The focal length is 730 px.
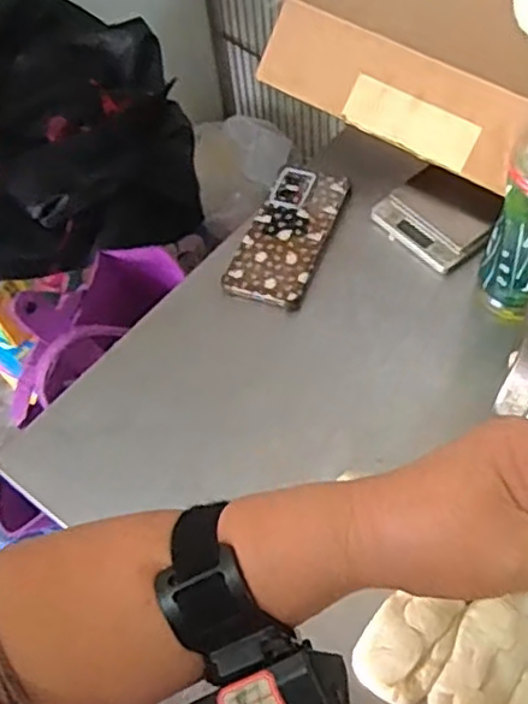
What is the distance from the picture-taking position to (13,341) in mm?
1042

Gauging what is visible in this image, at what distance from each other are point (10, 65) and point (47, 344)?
0.407 m

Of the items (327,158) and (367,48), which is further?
(327,158)

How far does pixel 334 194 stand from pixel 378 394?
0.757 feet

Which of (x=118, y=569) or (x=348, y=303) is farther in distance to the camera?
(x=348, y=303)

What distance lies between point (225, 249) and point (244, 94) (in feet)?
2.554

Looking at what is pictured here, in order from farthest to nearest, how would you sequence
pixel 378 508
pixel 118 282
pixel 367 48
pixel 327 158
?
pixel 118 282 → pixel 327 158 → pixel 367 48 → pixel 378 508

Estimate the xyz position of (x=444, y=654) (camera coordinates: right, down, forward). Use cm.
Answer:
(12.6, 21.0, 47.6)

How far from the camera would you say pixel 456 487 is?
260mm

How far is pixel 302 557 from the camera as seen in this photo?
0.275 meters

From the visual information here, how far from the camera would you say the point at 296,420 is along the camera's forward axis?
635 mm

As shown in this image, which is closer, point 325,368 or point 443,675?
point 443,675

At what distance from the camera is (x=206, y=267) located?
73.9 centimetres

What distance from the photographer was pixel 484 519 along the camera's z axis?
255mm

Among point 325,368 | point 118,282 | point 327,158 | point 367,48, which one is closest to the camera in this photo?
point 325,368

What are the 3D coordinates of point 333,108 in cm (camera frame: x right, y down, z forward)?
(7.4, -24.4, 78.8)

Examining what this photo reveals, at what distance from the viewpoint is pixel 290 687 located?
0.273 metres

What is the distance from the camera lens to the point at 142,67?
3.411 feet

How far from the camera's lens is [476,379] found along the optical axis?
640mm

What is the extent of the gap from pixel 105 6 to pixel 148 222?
38.6 cm

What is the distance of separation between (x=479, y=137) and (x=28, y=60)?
0.575m

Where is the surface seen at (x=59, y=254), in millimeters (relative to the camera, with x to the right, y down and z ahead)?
(-253, -116, 952)

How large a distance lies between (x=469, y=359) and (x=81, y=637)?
47.1cm
